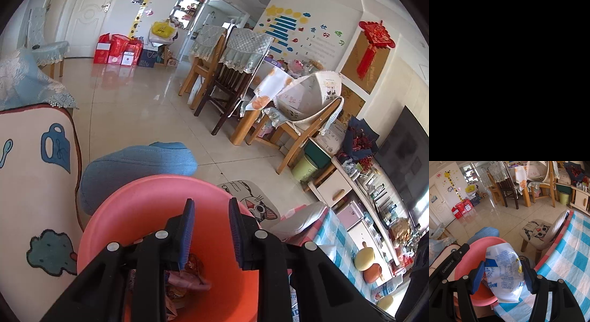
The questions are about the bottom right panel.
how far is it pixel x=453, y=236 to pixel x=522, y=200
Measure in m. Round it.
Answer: about 1.85m
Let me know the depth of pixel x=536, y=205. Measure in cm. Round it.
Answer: about 126cm
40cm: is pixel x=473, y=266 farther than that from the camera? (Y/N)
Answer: N
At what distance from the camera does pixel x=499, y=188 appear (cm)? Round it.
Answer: about 121cm
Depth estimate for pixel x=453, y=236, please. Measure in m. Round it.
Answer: about 1.49m
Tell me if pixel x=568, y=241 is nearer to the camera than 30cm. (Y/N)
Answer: Y
